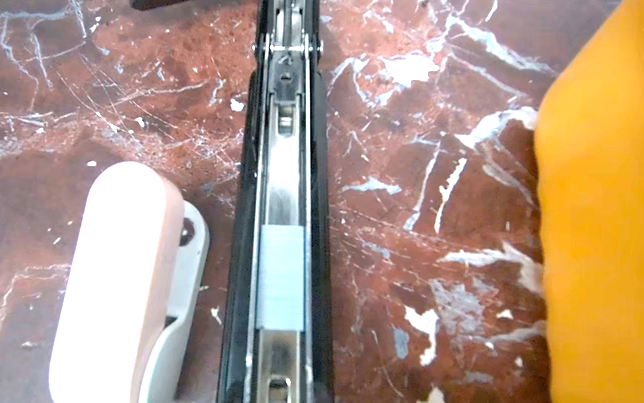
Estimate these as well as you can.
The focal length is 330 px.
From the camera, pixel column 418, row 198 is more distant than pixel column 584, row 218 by 3.0 centimetres.
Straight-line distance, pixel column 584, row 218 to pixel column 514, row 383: 5.2 centimetres.
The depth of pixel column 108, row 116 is 13.5 centimetres.
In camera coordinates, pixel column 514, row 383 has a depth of 11.6 centimetres.
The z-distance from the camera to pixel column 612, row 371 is 8.8 centimetres.
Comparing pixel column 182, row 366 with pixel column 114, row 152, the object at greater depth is pixel column 114, row 152.
